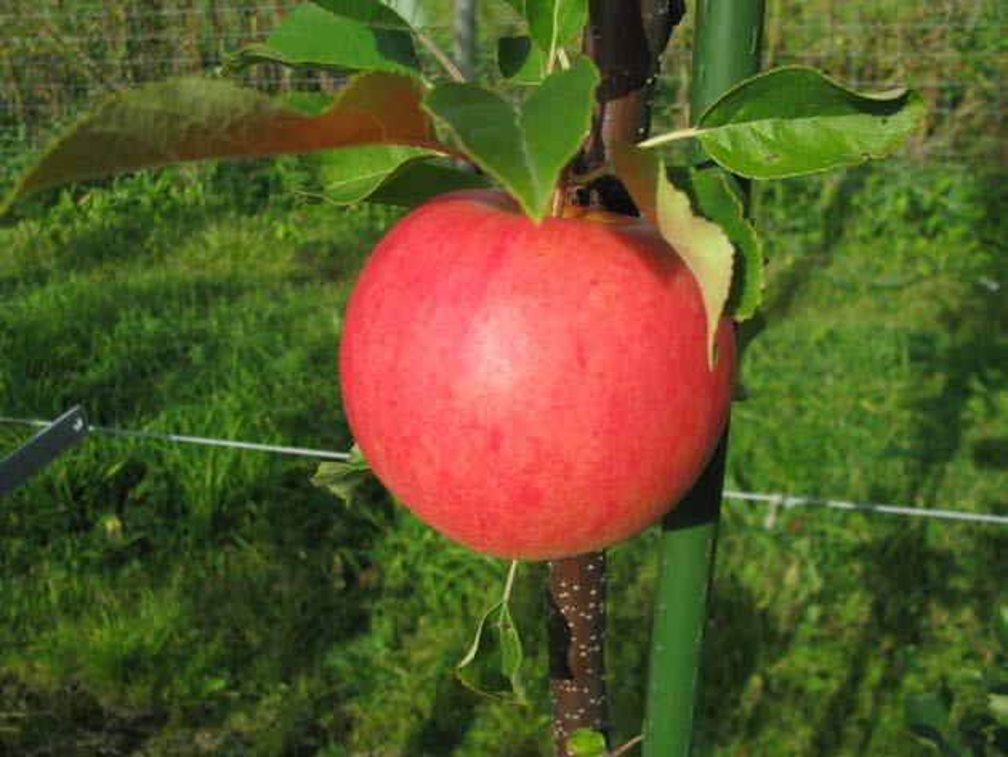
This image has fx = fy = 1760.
Question: How much is the width of the apple near <532, 374>?
Answer: 8.3 cm.

Question: Give me the depth of the leaf stem near <670, 137>.
Answer: 38.8 cm.

Question: What's the camera depth reading for the yellowing leaf near <680, 228>?
Answer: 35.6 cm.

